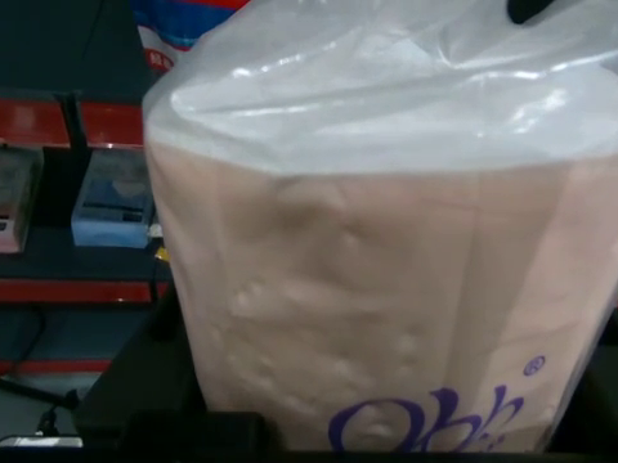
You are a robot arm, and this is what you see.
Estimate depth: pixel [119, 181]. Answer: 756 mm.
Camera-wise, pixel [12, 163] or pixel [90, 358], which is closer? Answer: Pixel [12, 163].
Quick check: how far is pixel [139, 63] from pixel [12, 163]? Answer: 515 mm.
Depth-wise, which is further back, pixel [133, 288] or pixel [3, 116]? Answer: Pixel [133, 288].
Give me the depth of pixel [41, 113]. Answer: 364 mm.
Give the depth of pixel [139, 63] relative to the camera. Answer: 386 mm.
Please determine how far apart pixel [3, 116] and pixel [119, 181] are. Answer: 401 mm.
